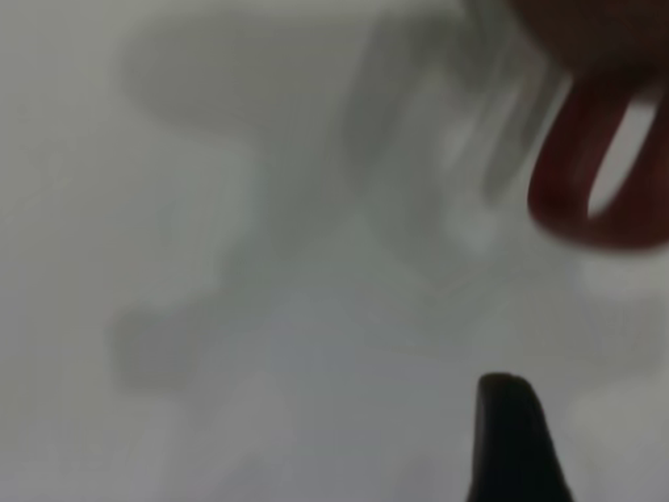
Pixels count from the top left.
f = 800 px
The 3D distance between the spot at 209,231 and the spot at 28,280 comes to 6 centimetres.
The spot at 28,280 lies at roughly 25 centimetres from the camera.
The spot at 594,422 sits 26 centimetres from the camera.
The range from the camera to the spot at 249,297 is 25 centimetres.
